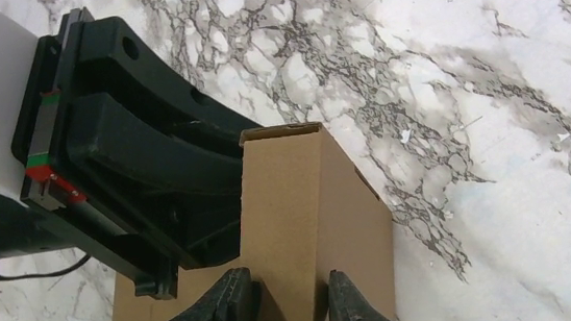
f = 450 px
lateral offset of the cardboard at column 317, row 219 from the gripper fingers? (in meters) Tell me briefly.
It's 0.009 m right.
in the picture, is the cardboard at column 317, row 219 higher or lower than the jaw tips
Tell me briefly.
The cardboard at column 317, row 219 is higher in the picture.
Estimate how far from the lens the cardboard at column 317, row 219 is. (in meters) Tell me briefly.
The depth is 0.146 m.
